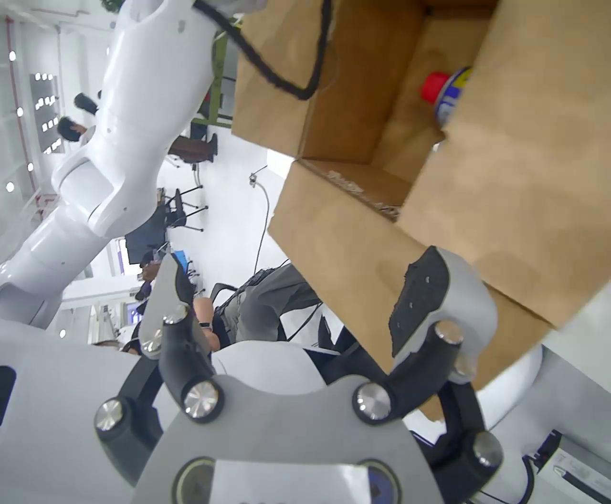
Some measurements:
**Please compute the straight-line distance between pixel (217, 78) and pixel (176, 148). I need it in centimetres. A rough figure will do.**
~150 cm.

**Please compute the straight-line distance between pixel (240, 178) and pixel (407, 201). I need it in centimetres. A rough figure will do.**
~235 cm.

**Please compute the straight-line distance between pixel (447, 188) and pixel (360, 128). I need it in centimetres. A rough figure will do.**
~25 cm.

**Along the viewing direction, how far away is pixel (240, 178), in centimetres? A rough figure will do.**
~235 cm.

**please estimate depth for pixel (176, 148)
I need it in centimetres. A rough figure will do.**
~265 cm.

